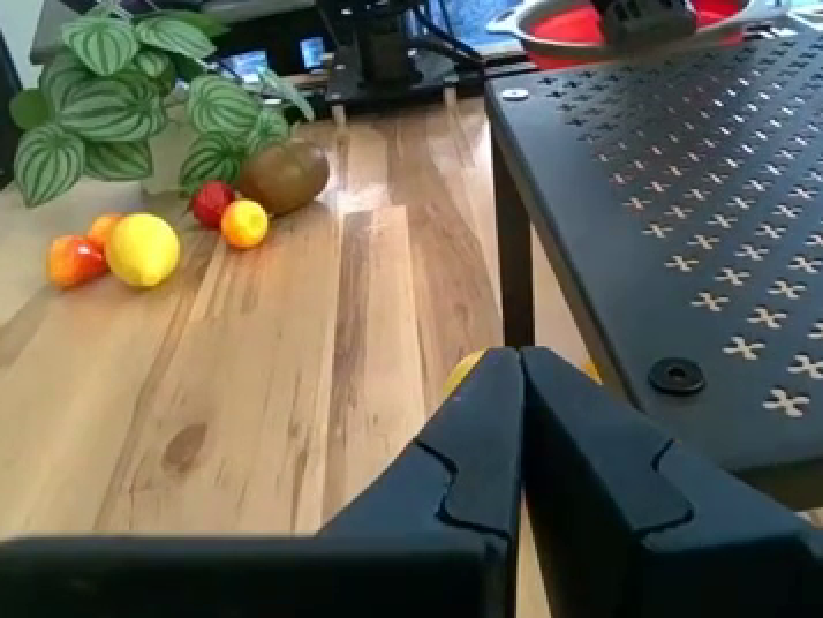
Tell me how wide the lemon near <144, 247> is. In mm, please. A rough figure will do.
44 mm
How far do you reckon the tiny orange fruit near <245, 217> is from the lemon near <144, 247>? In mm, please. A rough figure will do.
69 mm
